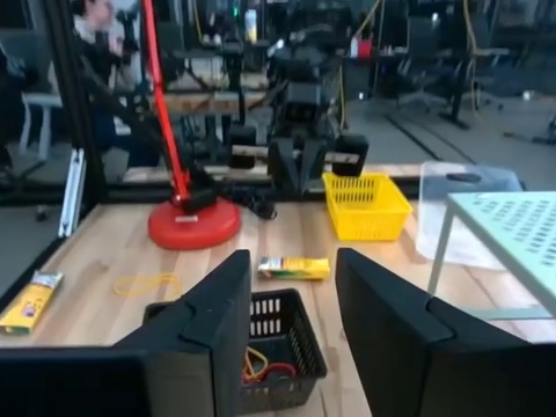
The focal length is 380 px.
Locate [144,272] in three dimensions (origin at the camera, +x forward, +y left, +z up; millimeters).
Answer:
(510, 183, -88)

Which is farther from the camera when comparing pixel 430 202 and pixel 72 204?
pixel 430 202

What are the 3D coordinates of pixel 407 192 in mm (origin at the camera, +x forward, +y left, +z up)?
(725, -245, 30)

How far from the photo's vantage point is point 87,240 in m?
0.583

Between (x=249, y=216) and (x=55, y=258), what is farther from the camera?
(x=249, y=216)

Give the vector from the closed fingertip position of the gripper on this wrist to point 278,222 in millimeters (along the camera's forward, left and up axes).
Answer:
(526, 7, -6)

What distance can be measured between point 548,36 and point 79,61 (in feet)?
16.518

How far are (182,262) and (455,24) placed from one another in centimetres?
447.9

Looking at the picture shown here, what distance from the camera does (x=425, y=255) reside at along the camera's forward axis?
1.798 ft

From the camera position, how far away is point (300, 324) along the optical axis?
1.211 feet

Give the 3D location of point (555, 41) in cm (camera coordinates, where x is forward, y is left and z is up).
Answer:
(411.8, -299.0, 180.5)

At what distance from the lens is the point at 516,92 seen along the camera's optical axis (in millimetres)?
4386

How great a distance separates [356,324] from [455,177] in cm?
65.8

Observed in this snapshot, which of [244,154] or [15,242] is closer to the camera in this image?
[244,154]

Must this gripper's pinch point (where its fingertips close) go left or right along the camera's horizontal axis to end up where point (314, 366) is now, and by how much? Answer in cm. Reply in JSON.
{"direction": "right", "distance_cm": 2.4}

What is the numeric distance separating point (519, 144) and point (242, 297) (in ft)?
13.669

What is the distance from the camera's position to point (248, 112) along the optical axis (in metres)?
1.564

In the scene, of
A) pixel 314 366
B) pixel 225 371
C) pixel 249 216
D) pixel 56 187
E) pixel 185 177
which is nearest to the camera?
pixel 225 371

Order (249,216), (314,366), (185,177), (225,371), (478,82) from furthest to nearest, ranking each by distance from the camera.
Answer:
(478,82) > (249,216) > (185,177) > (314,366) > (225,371)

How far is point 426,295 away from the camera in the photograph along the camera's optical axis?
0.078 meters

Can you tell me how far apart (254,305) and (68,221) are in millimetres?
392

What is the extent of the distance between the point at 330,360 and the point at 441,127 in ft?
13.415

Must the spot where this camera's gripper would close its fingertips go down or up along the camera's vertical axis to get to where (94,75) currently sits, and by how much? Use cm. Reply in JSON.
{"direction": "up", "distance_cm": 23.8}

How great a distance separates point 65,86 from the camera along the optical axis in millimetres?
600

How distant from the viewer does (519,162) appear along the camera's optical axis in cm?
311.7

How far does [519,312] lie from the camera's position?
44.5cm

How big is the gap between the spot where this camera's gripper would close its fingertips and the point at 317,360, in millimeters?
237
